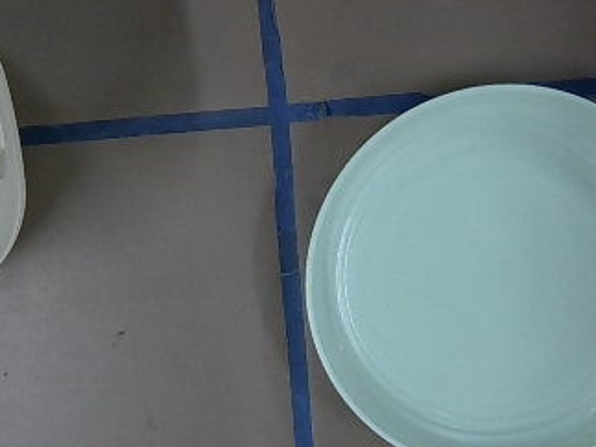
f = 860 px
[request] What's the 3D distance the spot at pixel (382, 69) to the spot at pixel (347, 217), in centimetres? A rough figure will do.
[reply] That's roughly 8 centimetres.
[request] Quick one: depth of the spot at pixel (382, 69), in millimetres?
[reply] The camera is 452 millimetres from the spot at pixel (382, 69).
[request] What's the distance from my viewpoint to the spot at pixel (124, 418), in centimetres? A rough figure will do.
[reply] It's 47 centimetres away.
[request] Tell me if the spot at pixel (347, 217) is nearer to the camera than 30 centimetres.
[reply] nope
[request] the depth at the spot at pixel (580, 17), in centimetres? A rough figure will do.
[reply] I'd estimate 45 centimetres.
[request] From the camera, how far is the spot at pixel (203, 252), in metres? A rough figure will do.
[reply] I'd say 0.46 metres.
